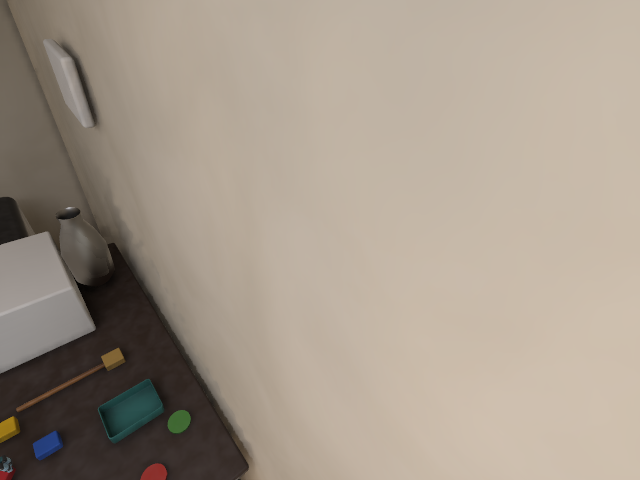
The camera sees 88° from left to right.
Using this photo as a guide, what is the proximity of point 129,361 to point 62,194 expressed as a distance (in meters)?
1.511

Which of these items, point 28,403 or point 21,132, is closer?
point 28,403

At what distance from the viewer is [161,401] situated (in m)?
1.123

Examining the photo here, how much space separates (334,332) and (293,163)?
186 millimetres

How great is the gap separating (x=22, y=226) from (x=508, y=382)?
2080 mm

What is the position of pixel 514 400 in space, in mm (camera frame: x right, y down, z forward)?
(127, 105, 215)

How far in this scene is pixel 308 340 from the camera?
41.8cm

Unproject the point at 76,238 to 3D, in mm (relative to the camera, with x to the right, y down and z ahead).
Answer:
(-934, -6, 1262)

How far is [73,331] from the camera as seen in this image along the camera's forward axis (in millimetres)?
1217

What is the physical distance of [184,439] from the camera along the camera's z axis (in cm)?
104.7

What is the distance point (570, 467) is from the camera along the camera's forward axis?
0.664ft

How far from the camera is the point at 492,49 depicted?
153mm

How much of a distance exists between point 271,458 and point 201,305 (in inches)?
17.02

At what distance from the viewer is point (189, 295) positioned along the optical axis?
863 mm

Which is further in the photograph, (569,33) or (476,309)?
(476,309)

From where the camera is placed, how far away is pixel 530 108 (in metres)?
0.150

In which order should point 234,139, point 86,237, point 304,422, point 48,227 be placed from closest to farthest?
1. point 234,139
2. point 304,422
3. point 86,237
4. point 48,227

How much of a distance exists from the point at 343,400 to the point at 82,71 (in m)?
0.998

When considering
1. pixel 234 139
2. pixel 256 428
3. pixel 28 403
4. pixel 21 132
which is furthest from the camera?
pixel 21 132

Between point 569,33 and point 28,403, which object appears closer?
point 569,33

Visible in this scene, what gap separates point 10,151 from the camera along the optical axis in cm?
182.5

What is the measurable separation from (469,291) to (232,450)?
3.639 ft

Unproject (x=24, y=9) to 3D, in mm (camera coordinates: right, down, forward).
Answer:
(-1080, -842, 1202)
